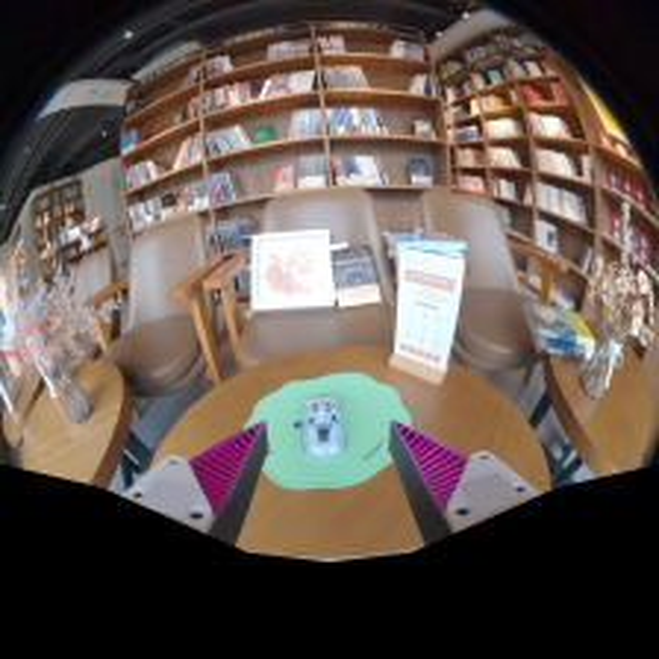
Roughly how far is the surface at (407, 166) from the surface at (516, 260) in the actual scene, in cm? 165.9 cm
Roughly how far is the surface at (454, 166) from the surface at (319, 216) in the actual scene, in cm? 320.7 cm
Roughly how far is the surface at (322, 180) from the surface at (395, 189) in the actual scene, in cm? 65.3 cm
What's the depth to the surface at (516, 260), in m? 2.237 m
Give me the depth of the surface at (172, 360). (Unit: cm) 70.0 cm
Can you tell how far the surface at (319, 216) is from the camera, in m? 0.945 m
